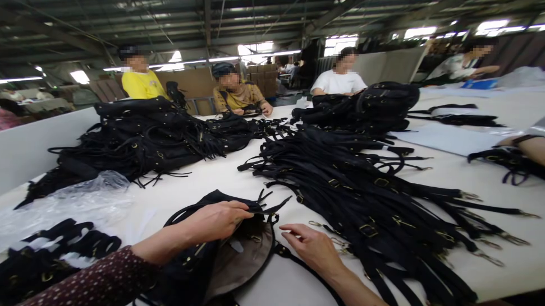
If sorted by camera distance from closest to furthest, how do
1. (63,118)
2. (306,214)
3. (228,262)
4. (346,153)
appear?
(228,262), (306,214), (346,153), (63,118)

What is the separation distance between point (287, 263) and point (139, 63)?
6.698 feet

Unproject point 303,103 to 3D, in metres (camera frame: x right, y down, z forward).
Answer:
(0.249, -0.559, 1.650)

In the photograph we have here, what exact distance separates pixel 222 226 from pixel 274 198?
0.319 meters

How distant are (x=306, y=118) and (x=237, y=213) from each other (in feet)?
3.361

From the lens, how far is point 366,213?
0.468 m

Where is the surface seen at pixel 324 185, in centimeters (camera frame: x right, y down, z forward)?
(14.9, 12.9, 55.6)

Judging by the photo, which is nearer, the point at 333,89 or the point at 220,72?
the point at 220,72

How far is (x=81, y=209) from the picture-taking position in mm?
461

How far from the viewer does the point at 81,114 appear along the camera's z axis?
74.1cm

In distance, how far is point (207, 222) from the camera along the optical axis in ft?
0.865

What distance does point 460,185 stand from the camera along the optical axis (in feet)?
2.044

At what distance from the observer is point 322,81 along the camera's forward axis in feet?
6.516

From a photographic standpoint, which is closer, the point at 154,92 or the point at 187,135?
the point at 187,135

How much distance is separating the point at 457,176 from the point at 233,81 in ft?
4.948

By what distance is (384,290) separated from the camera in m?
0.337

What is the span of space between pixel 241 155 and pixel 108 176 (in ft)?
1.852

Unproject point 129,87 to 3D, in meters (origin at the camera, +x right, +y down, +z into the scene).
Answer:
(-1.212, -0.748, 1.414)

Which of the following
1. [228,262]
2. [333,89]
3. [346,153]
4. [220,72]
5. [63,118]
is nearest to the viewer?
[228,262]

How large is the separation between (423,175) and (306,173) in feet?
1.250

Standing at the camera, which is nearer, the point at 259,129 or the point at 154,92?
the point at 259,129

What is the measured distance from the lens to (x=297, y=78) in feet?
22.236

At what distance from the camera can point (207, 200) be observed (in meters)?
0.478
